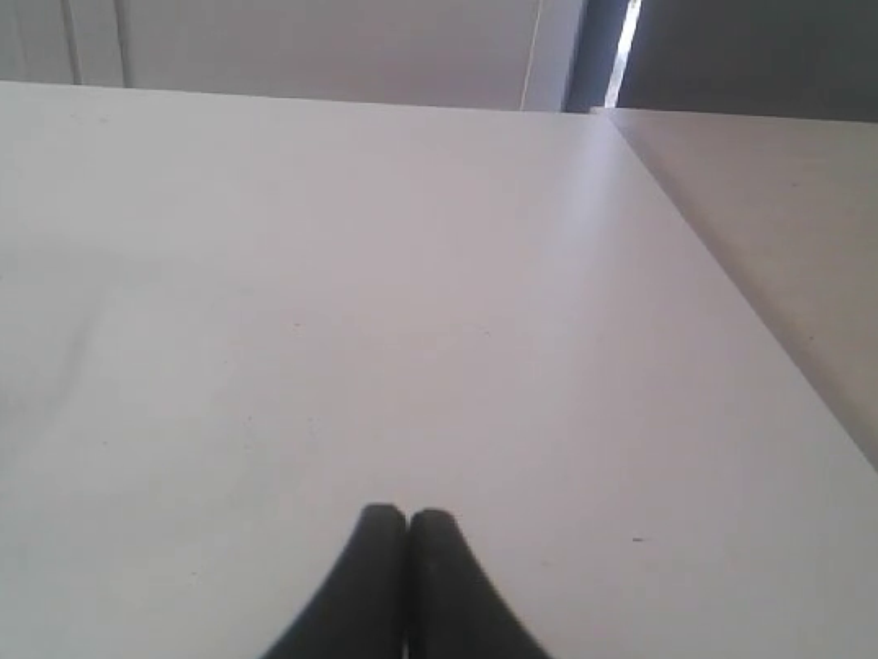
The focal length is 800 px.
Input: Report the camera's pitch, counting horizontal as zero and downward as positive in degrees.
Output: 35
